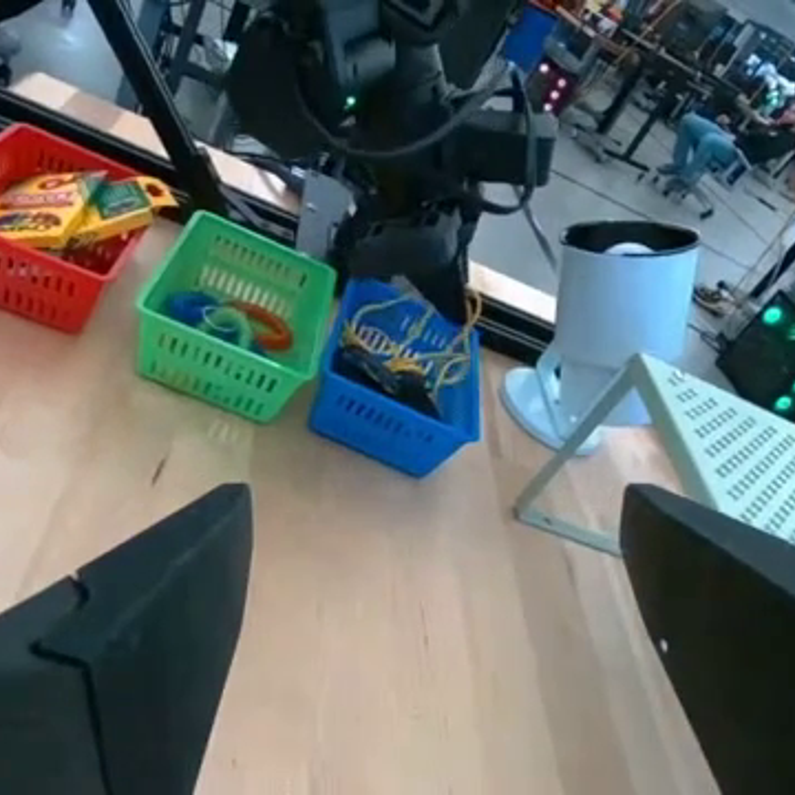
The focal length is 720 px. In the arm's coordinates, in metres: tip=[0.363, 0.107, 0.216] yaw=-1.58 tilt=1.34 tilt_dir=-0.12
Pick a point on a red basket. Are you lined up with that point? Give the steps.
Red basket: pixel (40, 285)
Where the gripper would land, going straight down: below the image
Error right in the image ~ -0.146 m
Error up in the image ~ 0.308 m
Image right, in the arm's axes = (cos(yaw), sin(yaw)) = (cos(-1.58), sin(-1.58)) = (-0.009, -1.000)
Image up, in the arm's axes = (-sin(yaw), cos(yaw)) = (1.000, -0.009)
Move = error right * image right + error up * image up = -0.146 * (-0.009, -1.000) + 0.308 * (1.000, -0.009) = (0.309, 0.143) m
New position = tip + move = (0.363, 0.107) + (0.309, 0.143) = (0.672, 0.250) m
Distance to move = sqrt(0.309**2 + 0.143**2) = 0.340 m
Lined up (within 0.02 m)? 0.340 >= 0.02, so no
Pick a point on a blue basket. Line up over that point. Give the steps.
Blue basket: pixel (361, 418)
Where the gripper would land, going straight down: below the image
Error right in the image ~ 0.066 m
Error up in the image ~ 0.298 m
Image right, in the arm's axes = (cos(yaw), sin(yaw)) = (cos(-1.58), sin(-1.58)) = (-0.009, -1.000)
Image up, in the arm's axes = (-sin(yaw), cos(yaw)) = (1.000, -0.009)
Move = error right * image right + error up * image up = 0.066 * (-0.009, -1.000) + 0.298 * (1.000, -0.009) = (0.297, -0.069) m
New position = tip + move = (0.363, 0.107) + (0.297, -0.069) = (0.660, 0.038) m
Distance to move = sqrt(0.297**2 + (-0.069)**2) = 0.305 m
Lined up before the move (within 0.02 m)? 0.305 >= 0.02, so no
